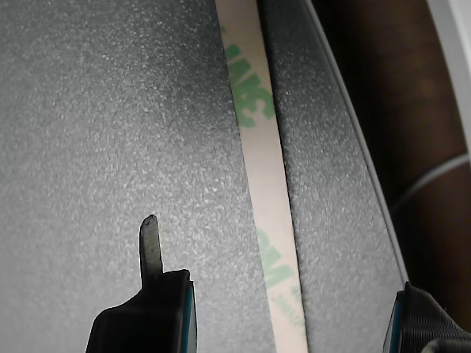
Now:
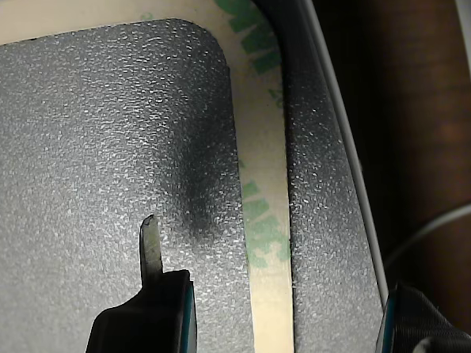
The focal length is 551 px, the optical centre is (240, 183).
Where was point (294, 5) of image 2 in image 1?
out of view
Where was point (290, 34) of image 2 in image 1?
out of view
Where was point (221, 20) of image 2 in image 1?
out of view
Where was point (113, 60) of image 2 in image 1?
out of view
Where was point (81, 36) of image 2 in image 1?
out of view
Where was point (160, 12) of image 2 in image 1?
out of view
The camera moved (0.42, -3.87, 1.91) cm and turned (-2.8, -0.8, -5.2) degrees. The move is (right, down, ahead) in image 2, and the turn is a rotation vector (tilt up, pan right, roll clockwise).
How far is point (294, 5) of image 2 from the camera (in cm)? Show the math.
Match in image 1: out of view, so can't triangulate
Depth ≈ 10.7 cm
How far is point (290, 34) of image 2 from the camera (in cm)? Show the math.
Match in image 1: out of view, so can't triangulate
Depth ≈ 11.0 cm
